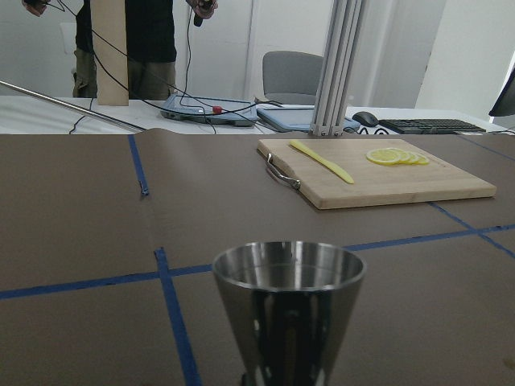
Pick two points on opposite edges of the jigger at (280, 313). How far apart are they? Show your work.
True size ≈ 6.1 cm
Endpoints: (226, 313), (351, 313)
Size in the image = 351 - 226 = 125 px
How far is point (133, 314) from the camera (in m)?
0.294
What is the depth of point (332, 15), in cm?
71.1
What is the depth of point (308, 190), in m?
0.516
